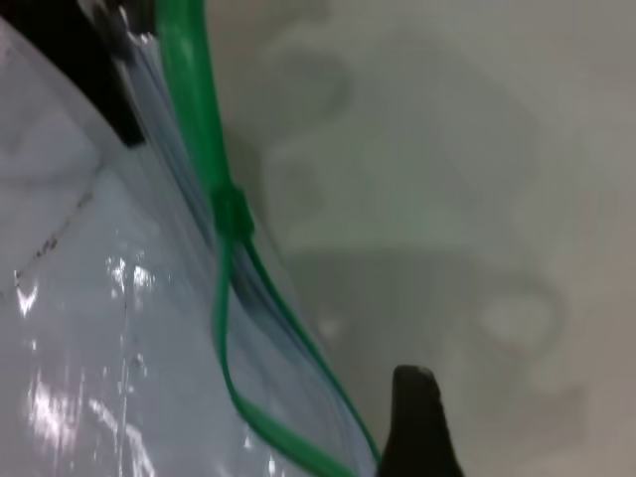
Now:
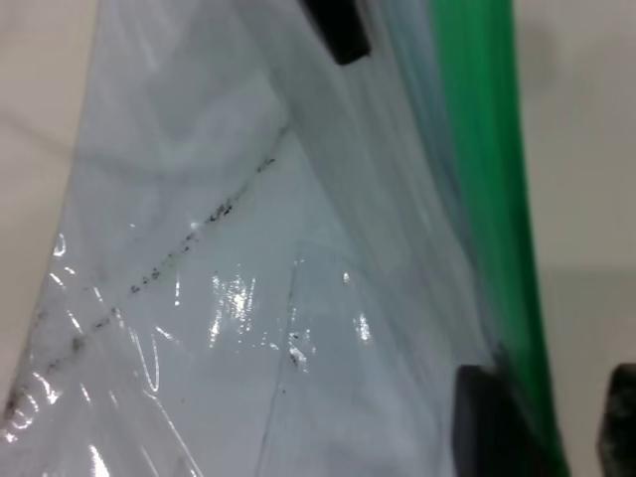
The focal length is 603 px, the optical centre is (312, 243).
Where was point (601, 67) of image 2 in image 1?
[410, 29]
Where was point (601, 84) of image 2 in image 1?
[411, 44]
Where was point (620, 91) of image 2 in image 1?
[426, 49]
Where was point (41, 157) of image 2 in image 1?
out of view
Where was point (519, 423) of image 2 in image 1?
on the gripper
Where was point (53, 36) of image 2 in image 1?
out of view
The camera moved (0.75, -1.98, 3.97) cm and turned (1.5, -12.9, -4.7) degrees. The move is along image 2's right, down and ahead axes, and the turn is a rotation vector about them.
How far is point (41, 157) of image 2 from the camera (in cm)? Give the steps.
Same point in image 1: out of view, so can't triangulate
Depth by eye ≈ 26.2 cm
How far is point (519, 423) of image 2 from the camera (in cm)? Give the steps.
Same point in image 1: it moves with the camera, so can't triangulate
Depth by eye ≈ 10.1 cm
